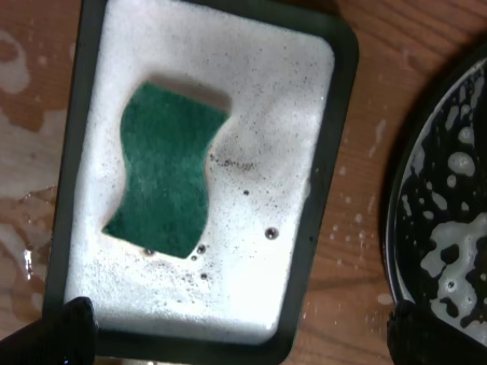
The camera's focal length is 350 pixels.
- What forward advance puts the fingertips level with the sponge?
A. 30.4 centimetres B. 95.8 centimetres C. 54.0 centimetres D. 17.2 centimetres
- D. 17.2 centimetres
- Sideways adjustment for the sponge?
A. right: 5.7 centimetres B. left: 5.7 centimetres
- B. left: 5.7 centimetres
